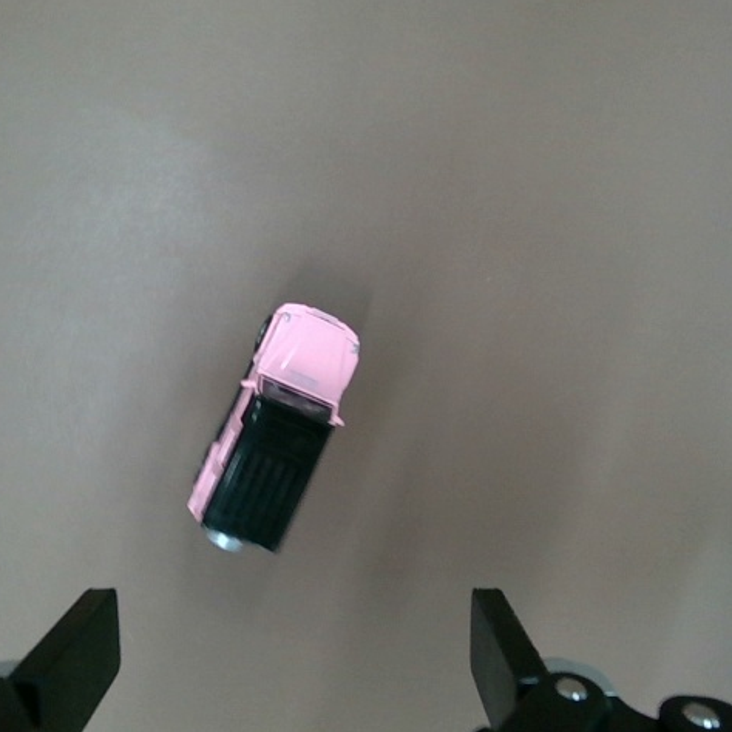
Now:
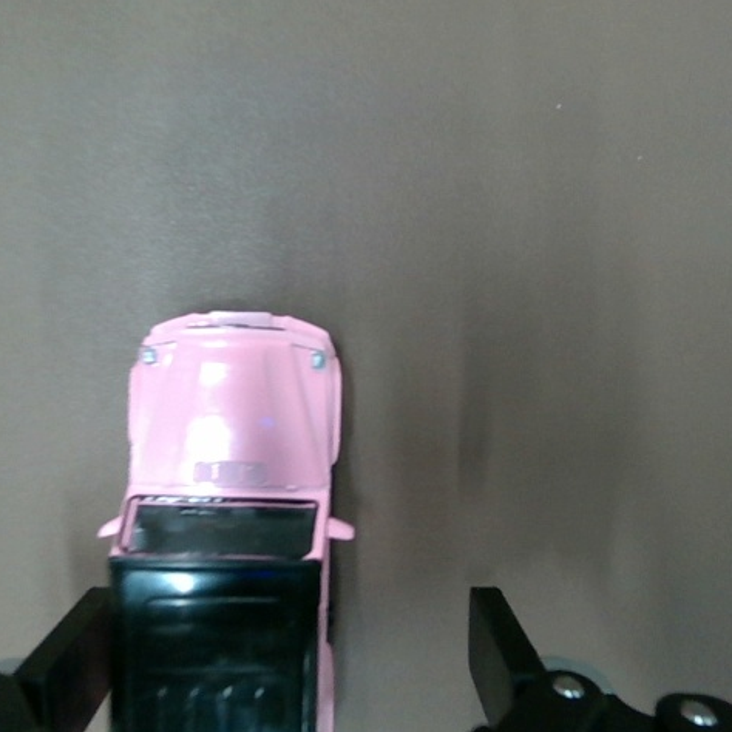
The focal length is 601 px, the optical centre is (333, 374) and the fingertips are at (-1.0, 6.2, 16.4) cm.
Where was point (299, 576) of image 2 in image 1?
[322, 428]
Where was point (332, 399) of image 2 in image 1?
[352, 367]
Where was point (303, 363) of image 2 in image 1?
[347, 347]
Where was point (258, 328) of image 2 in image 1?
[333, 324]
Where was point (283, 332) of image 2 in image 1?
[342, 330]
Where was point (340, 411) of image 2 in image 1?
[350, 374]
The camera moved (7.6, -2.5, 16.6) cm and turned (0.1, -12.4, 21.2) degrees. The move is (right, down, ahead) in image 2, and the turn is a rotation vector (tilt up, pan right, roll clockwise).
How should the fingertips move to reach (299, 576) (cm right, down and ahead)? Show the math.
Same point in image 1: (322, 428)
Lens distortion: small
With the camera's turn undone = (322, 428) rotated by (-0.1, 12.4, -21.2) degrees = (472, 406)
Parallax in x = 472 - 299 = 173 px
Pixels from centre = 472 - 333 = 139 px
Depth = (focal length * move right - pixels from centre * move ahead) / parallax = (601 * 7.6 - 139 * 16.6) / 173 = (4567.6 - 2307.4) / 173 = 2260.2 / 173 = 13.1 cm
Right of the camera = (x - centre x) * depth / focal length = (299 - 333) * 13.1 / 601 = -0.7 cm
Down from the camera = (y - centre y) * depth / focal length = (576 - 374) * 13.1 / 601 = 4.4 cm
Offset = (right, down, depth) - fingertips = (-0.7, 4.4, 13.1) - (-1.0, 6.2, 16.4) = (0.3, -1.8, -3.3) cm
Would closing now pinch that exact spot? no
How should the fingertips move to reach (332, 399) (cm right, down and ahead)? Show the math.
Same point in image 1: (352, 367)
Lens distortion: small
With the camera's turn undone = (352, 367) rotated by (-0.1, 12.4, -21.2) degrees = (478, 337)
Parallax in x = 478 - 332 = 146 px
Pixels from centre = 478 - 333 = 145 px
Depth = (focal length * move right - pixels from centre * move ahead) / parallax = (601 * 7.6 - 145 * 16.6) / 146 = (4567.6 - 2407) / 146 = 2160.6 / 146 = 14.8 cm
Right of the camera = (x - centre x) * depth / focal length = (332 - 333) * 14.8 / 601 = 0.0 cm
Down from the camera = (y - centre y) * depth / focal length = (399 - 374) * 14.8 / 601 = 0.6 cm
Offset = (right, down, depth) - fingertips = (0.0, 0.6, 14.8) - (-1.0, 6.2, 16.4) = (1.0, -5.6, -1.6) cm
Would closing now pinch that exact spot? no
